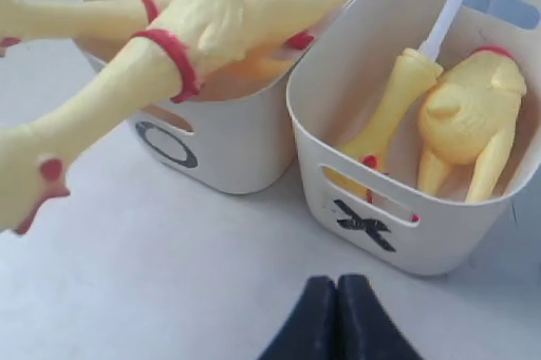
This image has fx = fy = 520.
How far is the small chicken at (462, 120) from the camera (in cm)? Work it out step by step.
Actual span: about 8.0 cm
Edges: (419, 109), (513, 134)
Span in pixels = sqrt((513 - 419)^2 + (134 - 109)^2) = 97 px
Distance = focal length * actual span / span in pixels = 520 * 8.0 / 97 = 42.9 cm
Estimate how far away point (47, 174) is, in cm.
27.8
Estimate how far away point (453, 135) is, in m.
0.433
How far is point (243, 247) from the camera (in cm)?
45.2
